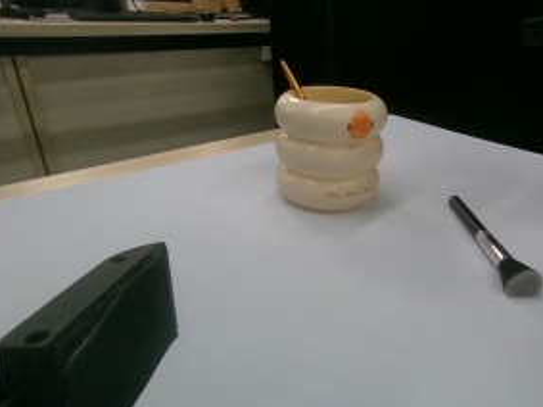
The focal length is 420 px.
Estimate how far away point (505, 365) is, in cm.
23.1
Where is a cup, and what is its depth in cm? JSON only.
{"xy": [330, 146], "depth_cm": 35.7}
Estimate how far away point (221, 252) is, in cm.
31.9
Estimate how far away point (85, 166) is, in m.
1.44
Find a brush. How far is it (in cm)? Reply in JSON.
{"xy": [494, 248], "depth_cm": 32.5}
